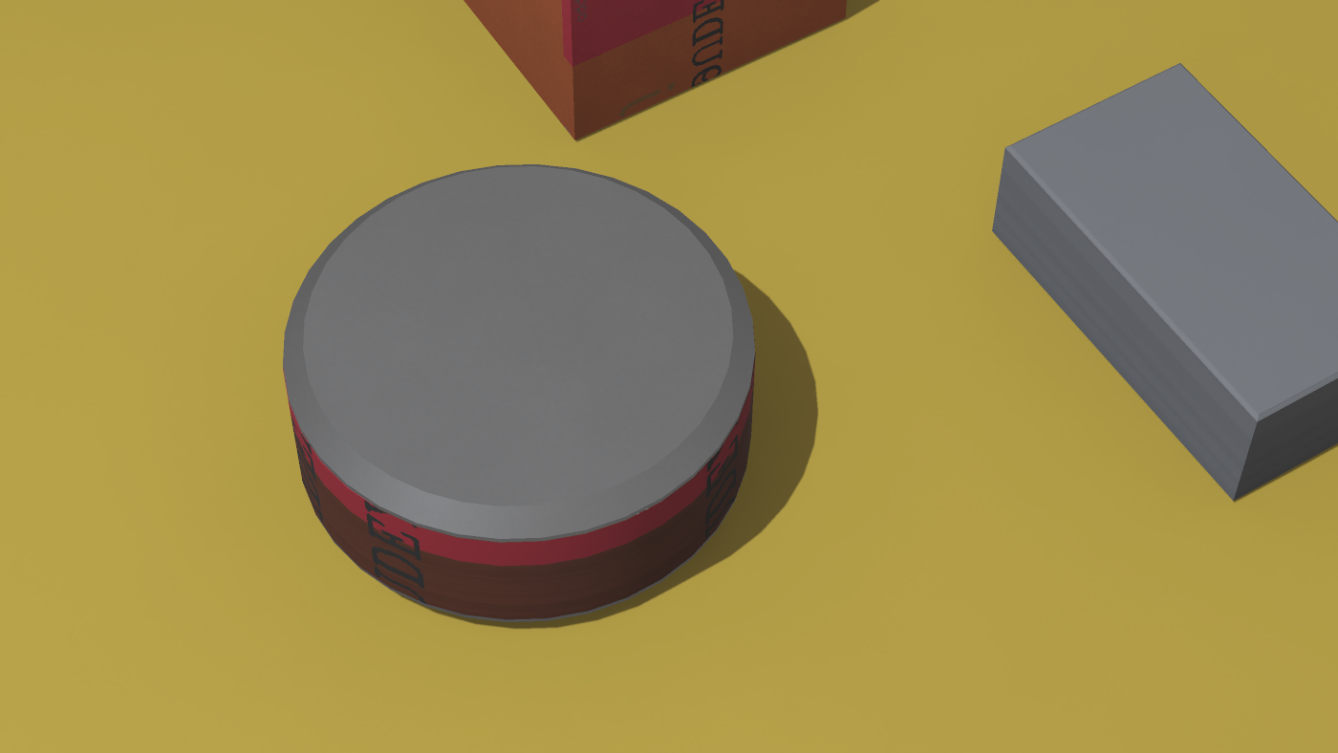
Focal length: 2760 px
I want to know how far the box near (1187, 270) is from the can near (521, 391).
=> 12.8 cm.
I want to know how far the point at (736, 392) is from the point at (514, 559).
=> 5.0 cm.
I want to know how far the point at (1252, 306) is from the point at (675, 353).
=> 10.8 cm.
I want to know how far the point at (317, 469) is from the point at (675, 438).
=> 6.4 cm.
